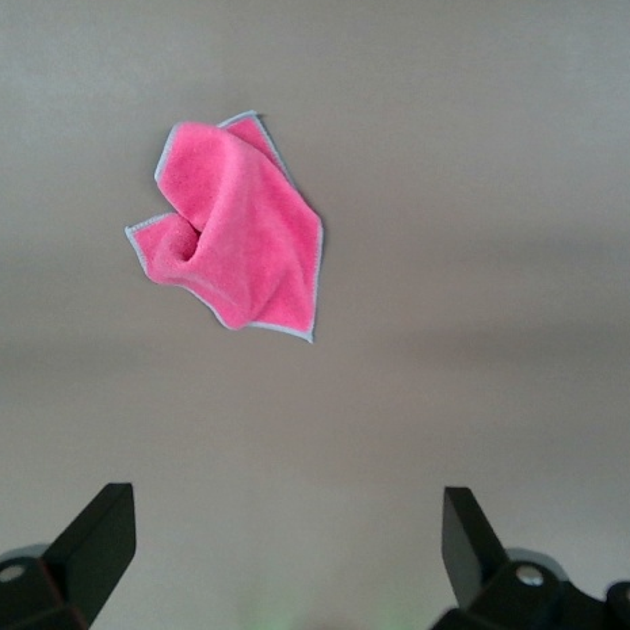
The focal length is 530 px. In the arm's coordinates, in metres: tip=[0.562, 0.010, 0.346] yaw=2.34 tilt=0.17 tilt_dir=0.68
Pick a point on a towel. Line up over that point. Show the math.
Towel: at (239, 244)
Going straight down, the gripper lands at: (318, 266)
Offset right in the picture ~ -0.069 m
Offset up in the picture ~ 0.026 m
Picture right, in the arm's axes = (cos(yaw), sin(yaw)) = (cos(2.34), sin(2.34)) = (-0.696, 0.718)
Picture up, in the arm's axes = (-sin(yaw), cos(yaw)) = (-0.718, -0.696)
Move = offset right * picture right + offset up * picture up = -0.069 * (-0.696, 0.718) + 0.026 * (-0.718, -0.696) = (0.029, -0.068) m
New position = tip + move = (0.562, 0.010) + (0.029, -0.068) = (0.591, -0.058) m
Length of the move = sqrt(0.029**2 + (-0.068)**2) = 0.074 m
Lined up to begin with (within 0.02 m)? 0.074 >= 0.02, so no
